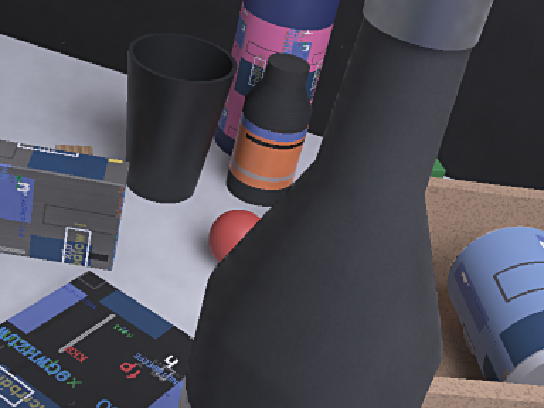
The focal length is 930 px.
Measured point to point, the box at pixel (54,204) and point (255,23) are 0.216 metres apart.
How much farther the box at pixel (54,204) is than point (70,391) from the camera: 0.083 metres.
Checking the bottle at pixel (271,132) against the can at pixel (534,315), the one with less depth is the can.
